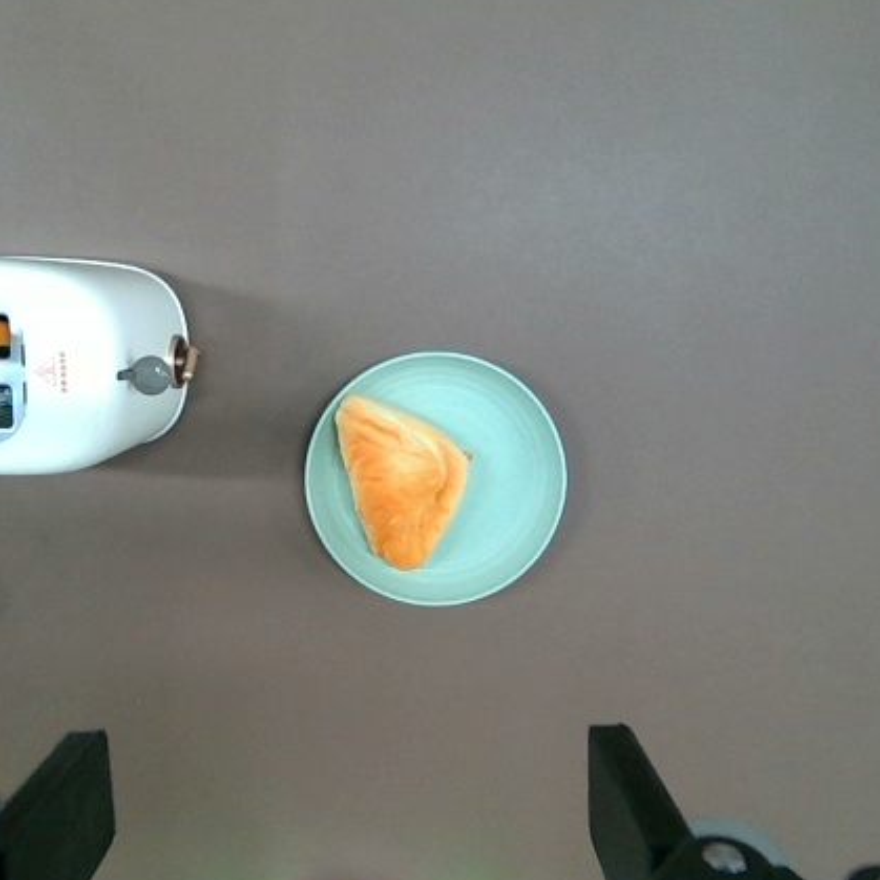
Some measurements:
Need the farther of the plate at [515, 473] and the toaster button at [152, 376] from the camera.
The plate.
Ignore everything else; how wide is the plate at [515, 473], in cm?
About 20.1 centimeters.
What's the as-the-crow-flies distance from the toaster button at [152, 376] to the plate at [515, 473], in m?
About 0.284 meters.
